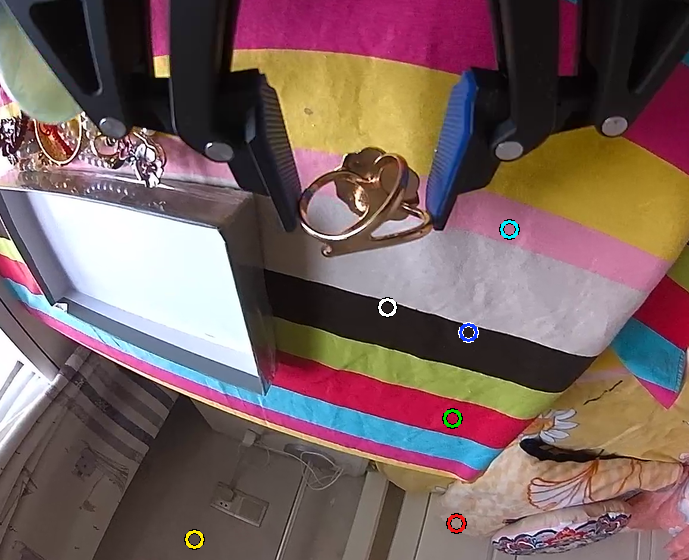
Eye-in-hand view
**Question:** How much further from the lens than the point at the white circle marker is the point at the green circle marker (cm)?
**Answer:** Just about 7.2 centimeters.

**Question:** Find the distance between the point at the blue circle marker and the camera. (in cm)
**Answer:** I'd estimate 20.8 centimeters.

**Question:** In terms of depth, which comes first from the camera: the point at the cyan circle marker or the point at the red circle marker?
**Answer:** Closer: the point at the cyan circle marker

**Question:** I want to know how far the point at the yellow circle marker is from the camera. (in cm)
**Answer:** It's 83.3 centimeters away.

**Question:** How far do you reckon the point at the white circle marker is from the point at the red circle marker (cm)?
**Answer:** About 94.4 centimeters.

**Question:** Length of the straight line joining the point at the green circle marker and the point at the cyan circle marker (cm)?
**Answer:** ~19.4 centimeters

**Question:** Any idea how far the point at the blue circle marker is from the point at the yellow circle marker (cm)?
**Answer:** roughly 110.6 centimeters

